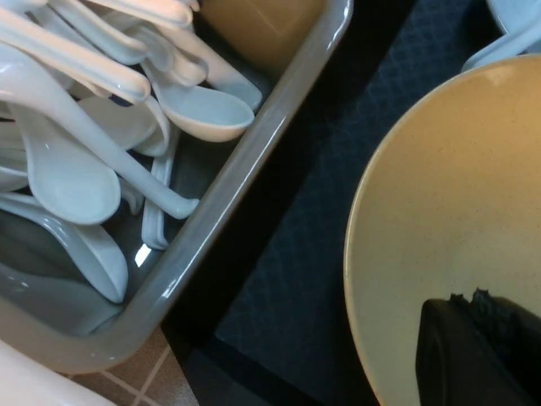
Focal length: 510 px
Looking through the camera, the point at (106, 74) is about 25.9 cm away.
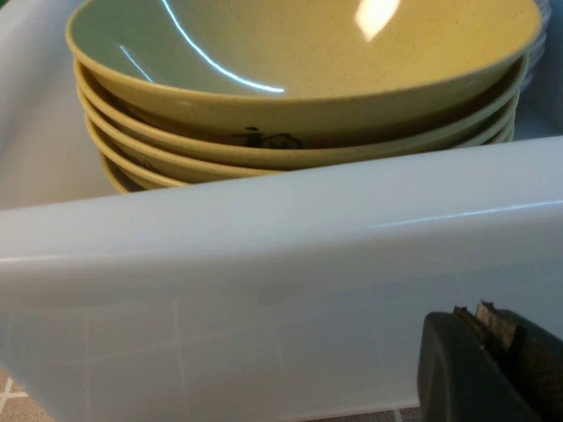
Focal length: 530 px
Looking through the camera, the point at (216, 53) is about 33.3 cm away.
